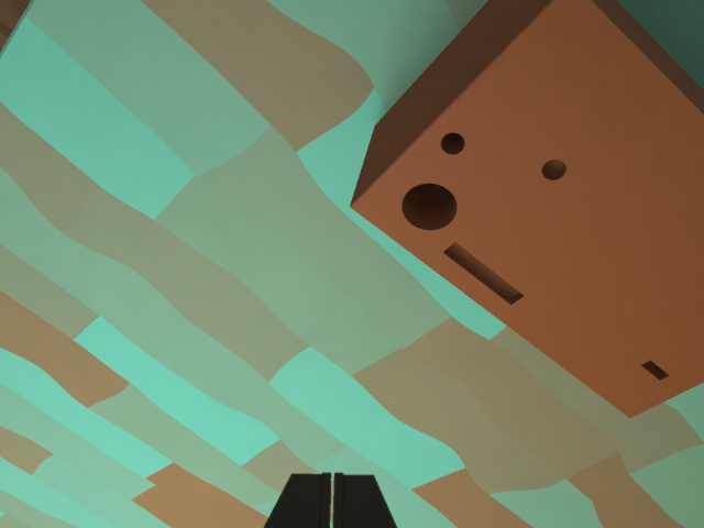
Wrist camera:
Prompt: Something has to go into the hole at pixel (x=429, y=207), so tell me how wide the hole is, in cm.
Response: 2

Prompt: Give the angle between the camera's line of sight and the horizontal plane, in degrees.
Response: 51

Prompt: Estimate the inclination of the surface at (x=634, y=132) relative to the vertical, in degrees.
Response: 90

